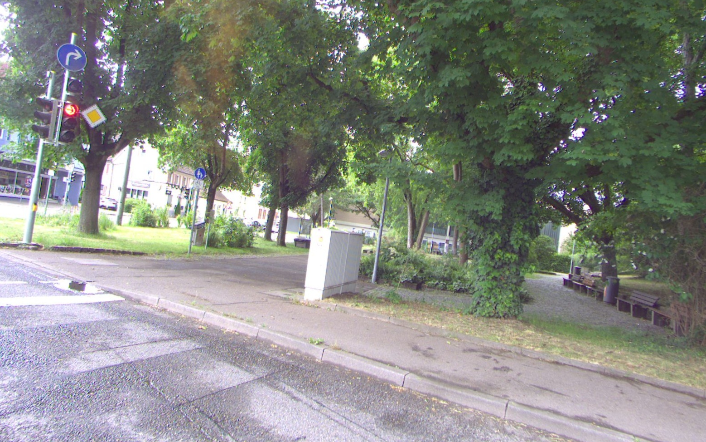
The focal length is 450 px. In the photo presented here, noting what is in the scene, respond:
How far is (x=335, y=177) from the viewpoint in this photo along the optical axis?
93.7 ft

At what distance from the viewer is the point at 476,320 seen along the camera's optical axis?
8377 millimetres

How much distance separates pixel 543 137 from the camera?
824 cm

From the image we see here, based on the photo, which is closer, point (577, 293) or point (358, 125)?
point (358, 125)

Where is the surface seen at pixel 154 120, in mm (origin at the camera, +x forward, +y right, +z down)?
(14458, -6443, -3122)

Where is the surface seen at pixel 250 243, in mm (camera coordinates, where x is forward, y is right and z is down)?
(22969, -5274, 1084)

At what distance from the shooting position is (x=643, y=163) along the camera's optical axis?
6437mm

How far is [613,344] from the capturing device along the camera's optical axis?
7.94m

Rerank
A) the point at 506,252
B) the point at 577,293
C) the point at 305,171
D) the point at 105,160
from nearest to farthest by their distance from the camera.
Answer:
the point at 506,252, the point at 105,160, the point at 577,293, the point at 305,171

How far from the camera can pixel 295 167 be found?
27.2 m

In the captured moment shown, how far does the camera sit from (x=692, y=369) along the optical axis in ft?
20.9

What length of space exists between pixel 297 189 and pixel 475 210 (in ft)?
65.7

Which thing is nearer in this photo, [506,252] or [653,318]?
[506,252]

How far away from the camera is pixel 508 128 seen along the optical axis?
6.11 metres

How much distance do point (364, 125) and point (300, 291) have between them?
429cm

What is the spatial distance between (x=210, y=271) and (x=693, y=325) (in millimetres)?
10413

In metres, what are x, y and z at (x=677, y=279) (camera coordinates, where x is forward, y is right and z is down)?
(8.02, 5.79, 1.01)

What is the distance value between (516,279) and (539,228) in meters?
1.16

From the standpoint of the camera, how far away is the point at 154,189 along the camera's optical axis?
58.3 metres

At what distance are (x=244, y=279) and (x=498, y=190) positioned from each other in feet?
20.5

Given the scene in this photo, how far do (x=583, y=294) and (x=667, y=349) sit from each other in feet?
48.0

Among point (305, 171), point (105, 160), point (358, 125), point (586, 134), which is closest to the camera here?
point (586, 134)

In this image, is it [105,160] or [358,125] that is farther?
[105,160]
